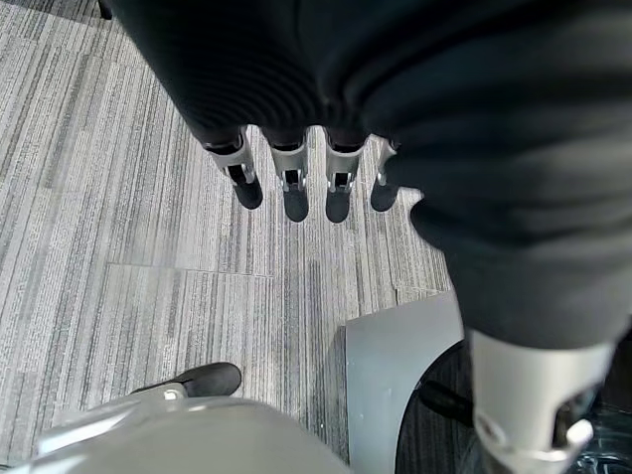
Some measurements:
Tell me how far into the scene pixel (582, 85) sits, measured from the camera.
about 47 millimetres
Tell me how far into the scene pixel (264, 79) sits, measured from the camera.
about 79 millimetres
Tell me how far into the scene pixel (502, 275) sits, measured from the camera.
about 68 millimetres
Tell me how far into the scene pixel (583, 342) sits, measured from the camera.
about 69 millimetres
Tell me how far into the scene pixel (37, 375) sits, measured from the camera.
about 518 millimetres
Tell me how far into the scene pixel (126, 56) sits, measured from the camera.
about 814 millimetres
